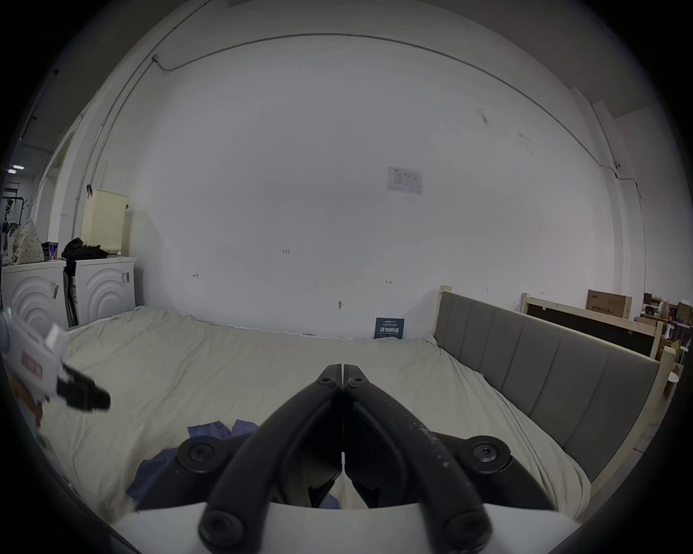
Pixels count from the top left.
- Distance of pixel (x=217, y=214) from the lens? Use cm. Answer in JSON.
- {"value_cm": 109.5}
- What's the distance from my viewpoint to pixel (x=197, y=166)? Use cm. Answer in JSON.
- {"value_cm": 105.2}
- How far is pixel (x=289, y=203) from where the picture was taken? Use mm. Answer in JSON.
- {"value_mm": 1117}
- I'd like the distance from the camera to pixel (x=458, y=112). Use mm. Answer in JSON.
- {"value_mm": 1106}
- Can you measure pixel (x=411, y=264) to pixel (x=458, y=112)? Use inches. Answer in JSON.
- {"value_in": 52.1}
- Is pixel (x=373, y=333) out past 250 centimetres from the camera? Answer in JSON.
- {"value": false}
